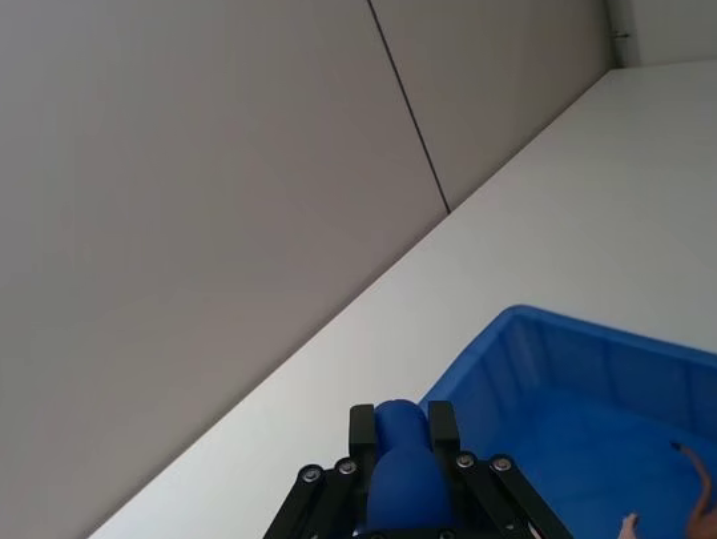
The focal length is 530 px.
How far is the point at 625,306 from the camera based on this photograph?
420 mm

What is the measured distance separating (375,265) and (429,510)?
1.554ft

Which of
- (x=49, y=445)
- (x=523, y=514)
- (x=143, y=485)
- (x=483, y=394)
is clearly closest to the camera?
(x=523, y=514)

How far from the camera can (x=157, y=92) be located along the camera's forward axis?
431 millimetres

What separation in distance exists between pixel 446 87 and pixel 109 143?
39.0 cm

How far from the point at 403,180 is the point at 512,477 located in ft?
1.62

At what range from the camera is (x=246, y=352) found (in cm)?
52.8

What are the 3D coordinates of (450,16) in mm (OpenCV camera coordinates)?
(110, -303, 608)

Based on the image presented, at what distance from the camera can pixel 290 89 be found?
50.4cm

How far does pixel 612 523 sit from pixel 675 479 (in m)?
0.04

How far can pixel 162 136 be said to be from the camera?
0.44 metres

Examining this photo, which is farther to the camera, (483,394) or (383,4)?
(383,4)

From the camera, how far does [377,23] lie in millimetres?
551

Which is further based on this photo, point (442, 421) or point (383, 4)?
point (383, 4)

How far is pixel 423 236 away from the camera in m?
0.65

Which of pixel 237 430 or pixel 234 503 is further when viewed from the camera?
pixel 237 430

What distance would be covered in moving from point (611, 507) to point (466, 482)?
0.21 m

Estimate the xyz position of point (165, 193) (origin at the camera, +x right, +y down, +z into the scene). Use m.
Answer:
(-0.165, -0.065, 0.450)

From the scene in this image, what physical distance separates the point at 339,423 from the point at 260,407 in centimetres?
9.8

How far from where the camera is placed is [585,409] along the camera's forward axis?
358 millimetres

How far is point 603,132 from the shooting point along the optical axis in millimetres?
669

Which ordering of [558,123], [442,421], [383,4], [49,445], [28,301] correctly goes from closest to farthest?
[442,421]
[28,301]
[49,445]
[383,4]
[558,123]

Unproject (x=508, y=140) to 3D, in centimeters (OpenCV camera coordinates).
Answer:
(21.0, -18.0, 71.7)
